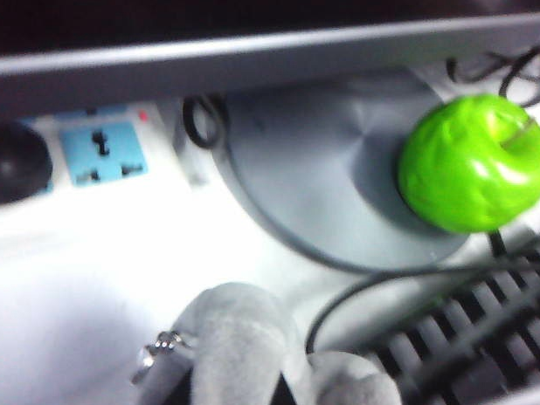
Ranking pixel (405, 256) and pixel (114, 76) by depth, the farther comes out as pixel (405, 256).
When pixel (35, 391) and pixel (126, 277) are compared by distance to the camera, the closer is pixel (35, 391).
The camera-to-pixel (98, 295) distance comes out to 19.4 centimeters.
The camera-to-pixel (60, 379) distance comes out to 17.4 centimeters.
